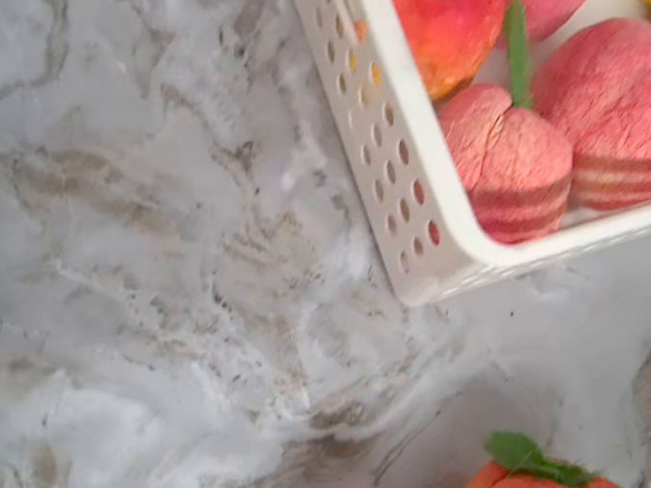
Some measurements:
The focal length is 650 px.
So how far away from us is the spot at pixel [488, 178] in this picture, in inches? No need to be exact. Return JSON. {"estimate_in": 10}
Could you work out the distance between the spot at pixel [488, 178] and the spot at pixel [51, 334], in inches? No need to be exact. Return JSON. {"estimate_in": 7}
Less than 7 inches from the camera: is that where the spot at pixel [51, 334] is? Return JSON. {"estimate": false}
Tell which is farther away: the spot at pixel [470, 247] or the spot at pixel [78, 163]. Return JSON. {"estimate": "spot at pixel [78, 163]"}
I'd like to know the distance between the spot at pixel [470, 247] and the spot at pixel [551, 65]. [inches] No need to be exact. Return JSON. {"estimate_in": 5}
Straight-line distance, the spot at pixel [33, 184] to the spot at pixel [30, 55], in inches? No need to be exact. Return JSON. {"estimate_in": 2}
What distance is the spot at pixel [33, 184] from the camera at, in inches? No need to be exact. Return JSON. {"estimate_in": 10}
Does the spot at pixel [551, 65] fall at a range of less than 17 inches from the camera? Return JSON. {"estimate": true}
